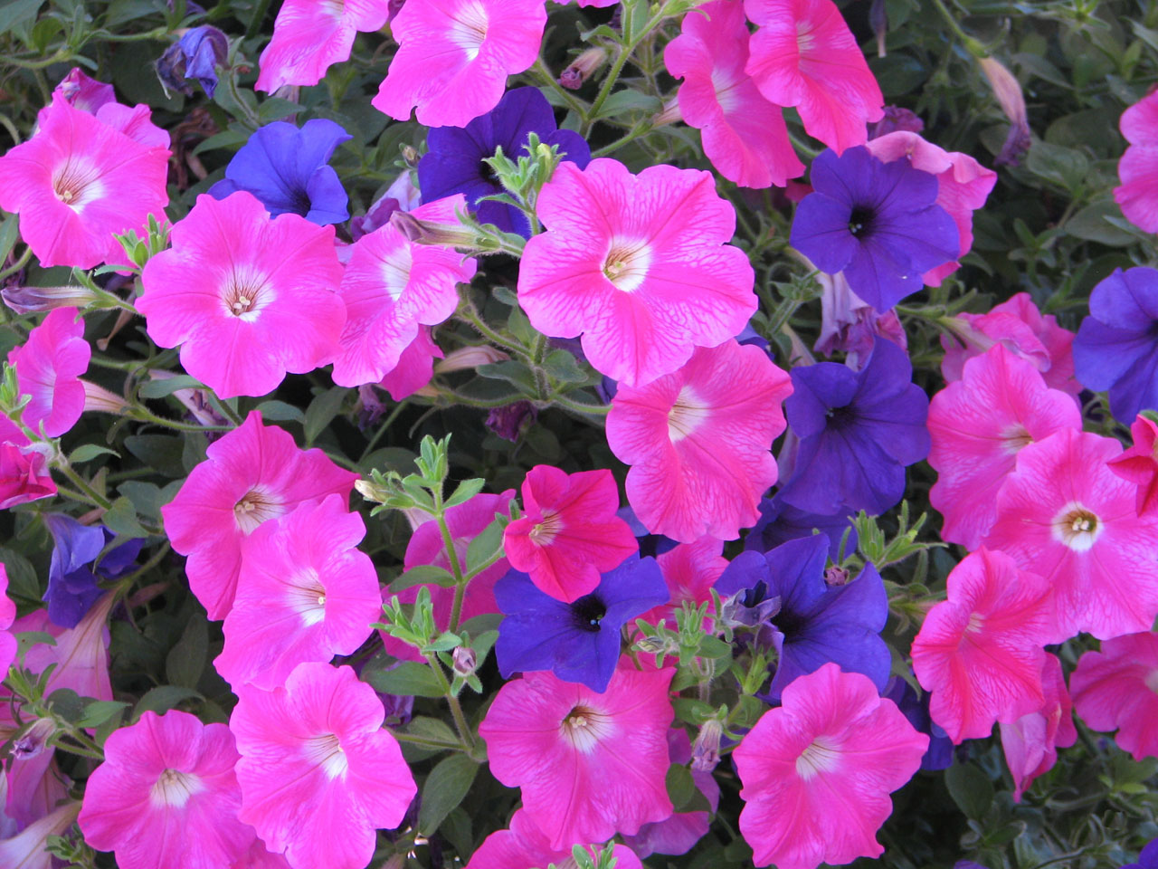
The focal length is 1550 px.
Operator: please estimate depth for the green leaf seen at (445,790)
In inches, please. Reply in plain English.
Robot: The green leaf seen at (445,790) sits about 19 inches away.
Operator: Depth estimate for the purple petunia flower seen at (574,623), please. In inches, please. Reply in plain English.
Robot: The camera is 19 inches from the purple petunia flower seen at (574,623).
Operator: Guess how far the petunia trumpet shape seen at (637,267) is from the lens. In inches, please. Reply in plain English.
Robot: Approximately 19 inches.
Operator: Depth to the point at (526,383), please. In inches, please. Reply in plain English.
Robot: Depth: 20 inches.
Operator: Depth ordering question: the point at (517,643) in front of the point at (1115,324) relative to the camera? Yes or no?
Robot: Yes.
Operator: How far from the camera would you say the point at (1022,624) is (inches)? Reply in plain English.
Robot: 20 inches from the camera.
